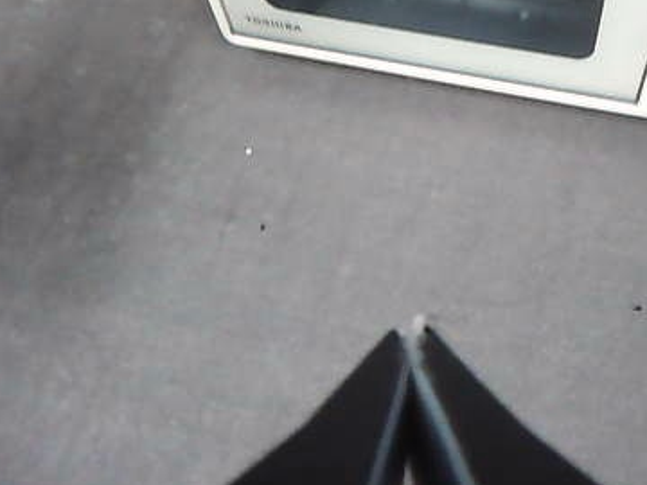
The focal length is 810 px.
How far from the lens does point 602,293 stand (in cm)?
49.4

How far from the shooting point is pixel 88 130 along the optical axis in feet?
1.967

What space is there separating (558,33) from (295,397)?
27.1cm

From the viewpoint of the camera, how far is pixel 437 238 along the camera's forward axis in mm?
526

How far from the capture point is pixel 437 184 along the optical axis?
1.784 ft

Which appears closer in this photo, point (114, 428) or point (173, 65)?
point (114, 428)

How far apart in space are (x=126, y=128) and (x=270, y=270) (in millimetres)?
159

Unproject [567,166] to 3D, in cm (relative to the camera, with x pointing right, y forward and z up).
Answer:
(16.6, 53.7, 5.2)

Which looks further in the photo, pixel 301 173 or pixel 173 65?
pixel 173 65

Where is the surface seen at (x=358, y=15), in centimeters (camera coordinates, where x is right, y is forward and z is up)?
(2.3, 52.5, 15.0)

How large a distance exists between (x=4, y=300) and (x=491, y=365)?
0.310 metres

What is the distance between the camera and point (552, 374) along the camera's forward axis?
18.73 inches

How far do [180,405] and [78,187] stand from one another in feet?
0.576

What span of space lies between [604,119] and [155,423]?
0.355m

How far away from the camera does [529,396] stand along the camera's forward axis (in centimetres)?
47.3

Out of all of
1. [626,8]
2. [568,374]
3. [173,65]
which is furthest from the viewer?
[173,65]

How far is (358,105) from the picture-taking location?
0.581m

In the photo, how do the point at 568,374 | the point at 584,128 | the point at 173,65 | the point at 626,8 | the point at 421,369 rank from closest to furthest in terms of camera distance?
the point at 421,369 < the point at 626,8 < the point at 568,374 < the point at 584,128 < the point at 173,65

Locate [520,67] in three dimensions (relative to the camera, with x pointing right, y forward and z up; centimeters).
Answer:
(12.8, 51.5, 11.5)

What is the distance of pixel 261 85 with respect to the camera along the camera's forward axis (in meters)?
0.598

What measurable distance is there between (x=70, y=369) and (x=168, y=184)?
13.5 cm

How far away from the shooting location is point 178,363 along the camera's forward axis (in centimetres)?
51.2

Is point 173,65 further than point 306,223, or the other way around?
point 173,65
